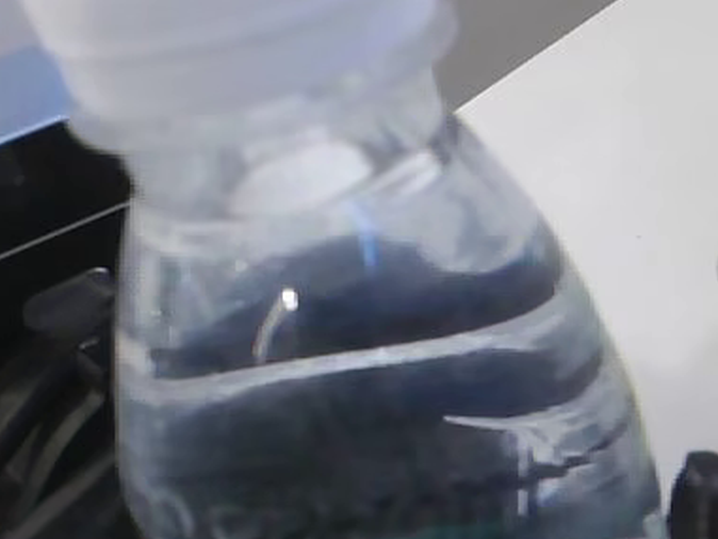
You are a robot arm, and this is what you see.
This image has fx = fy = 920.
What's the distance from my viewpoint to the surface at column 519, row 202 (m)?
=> 0.628
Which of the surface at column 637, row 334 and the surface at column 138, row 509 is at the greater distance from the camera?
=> surface at column 637, row 334
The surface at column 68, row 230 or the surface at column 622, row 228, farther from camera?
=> surface at column 622, row 228
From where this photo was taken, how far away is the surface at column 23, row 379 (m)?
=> 0.265
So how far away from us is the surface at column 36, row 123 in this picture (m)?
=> 0.238
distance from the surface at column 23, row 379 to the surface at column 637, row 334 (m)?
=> 0.346
